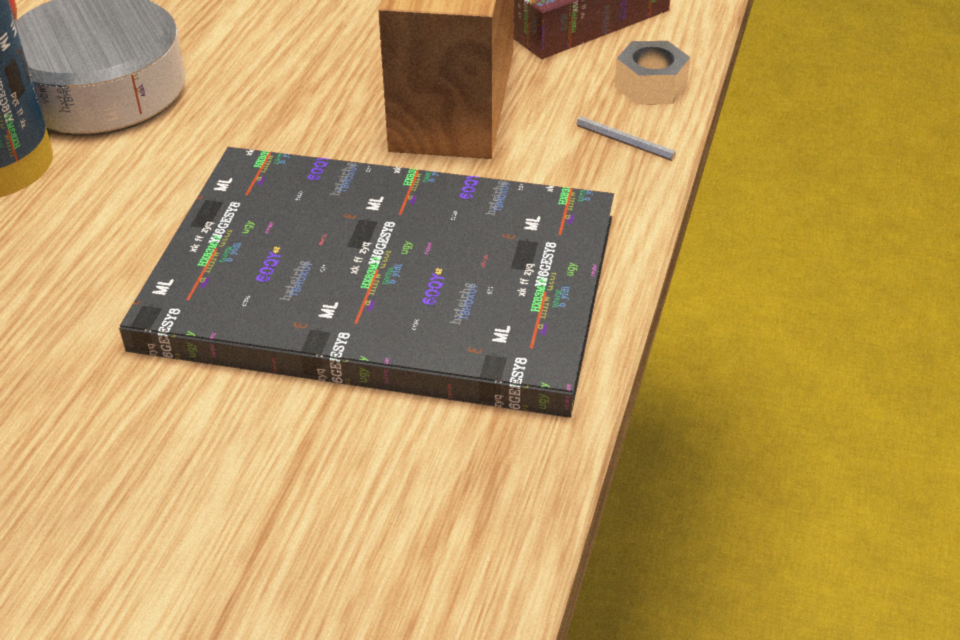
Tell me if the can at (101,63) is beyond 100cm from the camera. No.
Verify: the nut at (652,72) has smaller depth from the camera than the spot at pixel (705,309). Yes.
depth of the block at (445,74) About 55.5cm.
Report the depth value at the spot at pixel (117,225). About 54.9cm.
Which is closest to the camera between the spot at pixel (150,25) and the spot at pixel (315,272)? The spot at pixel (315,272).
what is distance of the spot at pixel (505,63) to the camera About 61.2cm.
